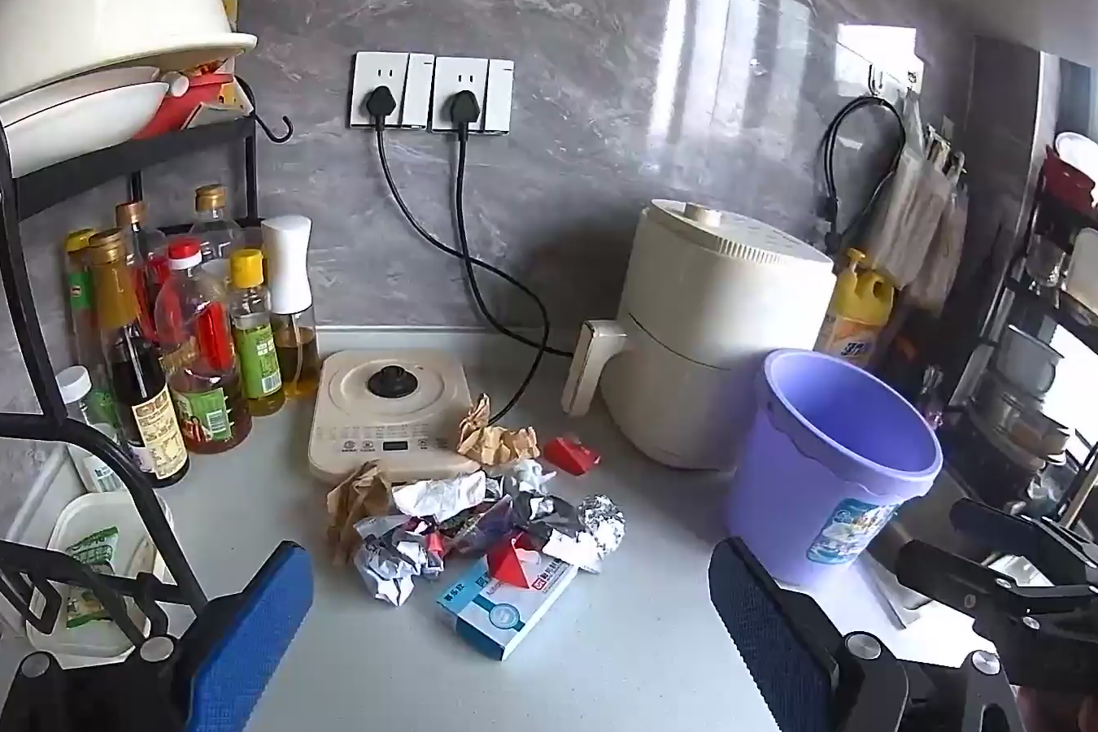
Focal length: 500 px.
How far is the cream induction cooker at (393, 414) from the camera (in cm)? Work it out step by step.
Actual size ≈ 16.0 cm
Edges: (313, 416), (466, 414)
Size in the image = √((466 - 313)² + (416 - 414)²) = 153 px
Depth = focal length · actual size / size in the image = 500 · 16.0 / 153 = 52.3 cm
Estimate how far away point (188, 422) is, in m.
0.432
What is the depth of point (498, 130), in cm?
49.5
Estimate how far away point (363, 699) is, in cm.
28.6
